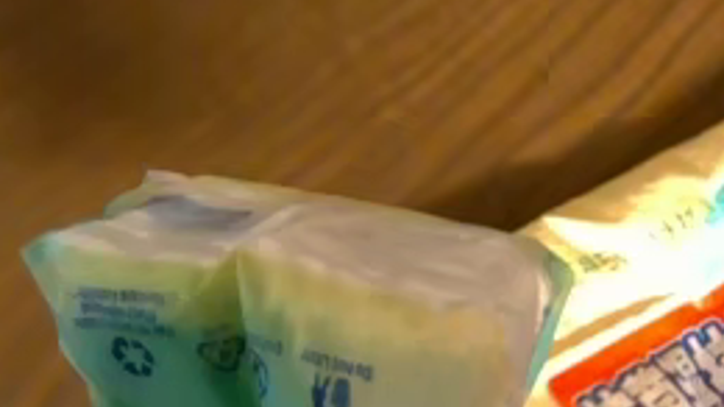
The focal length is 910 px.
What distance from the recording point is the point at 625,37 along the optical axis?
0.279 m

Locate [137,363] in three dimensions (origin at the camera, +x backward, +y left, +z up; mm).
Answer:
(-104, 26, -19)

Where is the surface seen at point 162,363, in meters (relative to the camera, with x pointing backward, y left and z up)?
(-0.103, 0.023, -0.019)

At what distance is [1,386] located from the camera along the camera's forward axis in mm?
225

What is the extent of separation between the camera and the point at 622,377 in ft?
0.732

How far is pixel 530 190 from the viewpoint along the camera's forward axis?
264mm

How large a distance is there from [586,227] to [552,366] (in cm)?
4.4

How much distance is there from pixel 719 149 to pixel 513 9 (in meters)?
0.072

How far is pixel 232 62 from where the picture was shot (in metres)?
0.250

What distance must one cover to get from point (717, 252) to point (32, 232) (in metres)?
0.183

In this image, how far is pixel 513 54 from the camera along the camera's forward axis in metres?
0.270

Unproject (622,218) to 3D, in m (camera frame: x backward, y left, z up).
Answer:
(-0.246, -0.071, -0.004)

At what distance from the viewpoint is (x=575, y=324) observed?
22.9 cm

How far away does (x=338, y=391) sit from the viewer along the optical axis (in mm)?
83

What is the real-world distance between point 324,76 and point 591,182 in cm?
8.5

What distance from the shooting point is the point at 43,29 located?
239mm
